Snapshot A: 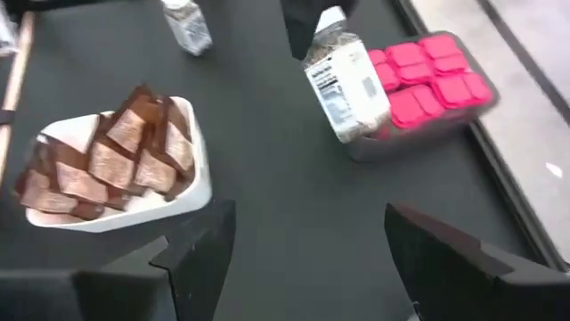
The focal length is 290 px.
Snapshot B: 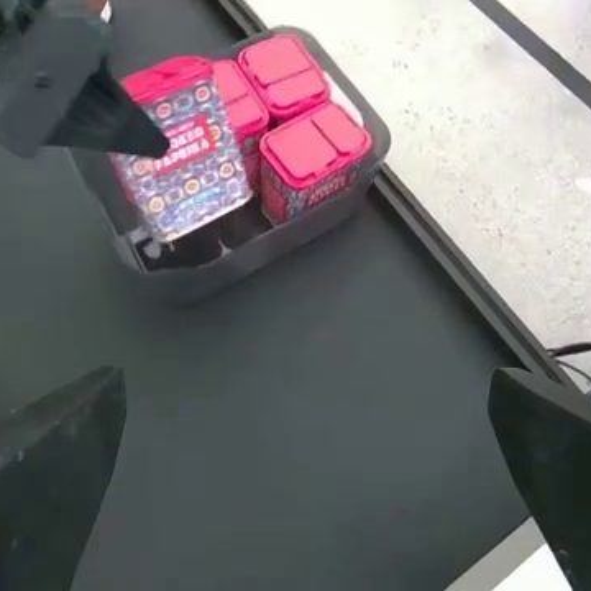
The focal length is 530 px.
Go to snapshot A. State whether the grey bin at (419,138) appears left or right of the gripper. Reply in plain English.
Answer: right
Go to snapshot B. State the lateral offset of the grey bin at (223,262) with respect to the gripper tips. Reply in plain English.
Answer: About 1.4 inches left.
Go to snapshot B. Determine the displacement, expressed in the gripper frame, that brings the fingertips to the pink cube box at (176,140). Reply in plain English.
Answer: Approximately 2.2 inches left, 1.4 inches up and 7.8 inches forward.
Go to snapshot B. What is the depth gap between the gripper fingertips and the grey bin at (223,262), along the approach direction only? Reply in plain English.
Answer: 9.7 inches in the pointing direction.
